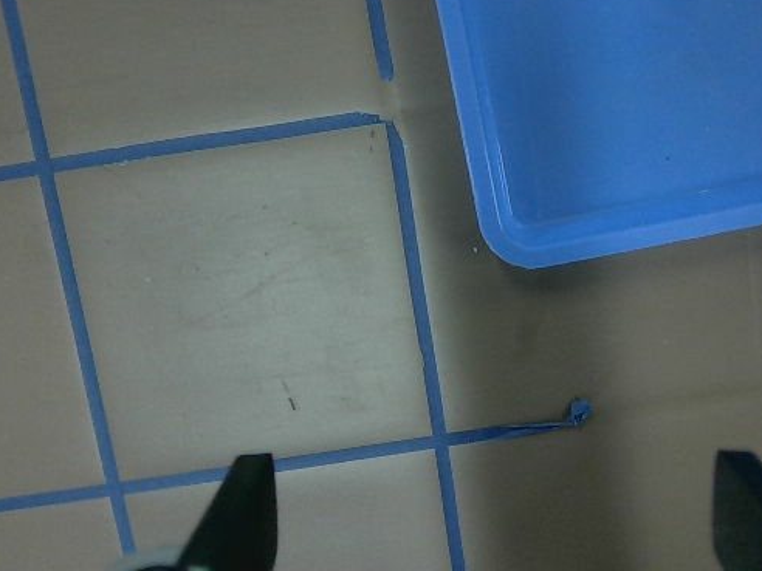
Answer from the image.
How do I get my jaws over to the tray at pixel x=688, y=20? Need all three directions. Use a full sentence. Along the gripper's own axes, the tray is offset from the fingertips by 0.152 meters to the right, 0.143 meters up and 0.346 meters forward.
